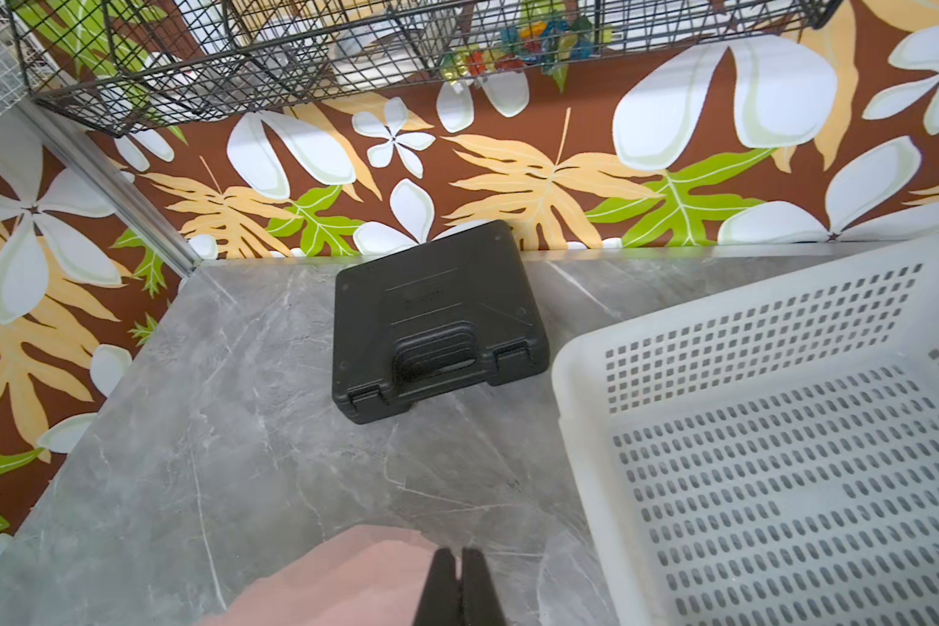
The black case is approximately 224 millimeters in width.
The camera's distance to the black case comes out to 441 millimeters.
The range from the camera to the white perforated basket located at (x=803, y=425) is 358 millimeters.
